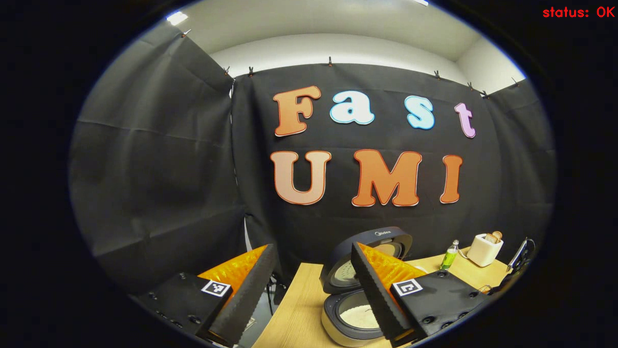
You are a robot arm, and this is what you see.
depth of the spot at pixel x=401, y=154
I'd estimate 72.3 cm.
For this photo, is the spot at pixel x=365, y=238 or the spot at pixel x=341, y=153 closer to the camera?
The spot at pixel x=365, y=238 is closer.
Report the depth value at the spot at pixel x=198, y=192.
Maybe 63.1 cm.
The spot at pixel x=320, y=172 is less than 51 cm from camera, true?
No.
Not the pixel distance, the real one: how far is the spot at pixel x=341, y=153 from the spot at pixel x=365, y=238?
Estimated: 56.6 cm.
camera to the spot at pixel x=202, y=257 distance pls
53.5 cm, roughly.
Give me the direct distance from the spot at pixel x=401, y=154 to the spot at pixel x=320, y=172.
Around 42.5 cm, point to point.
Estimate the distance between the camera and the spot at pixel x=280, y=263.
It's about 97.3 cm away.
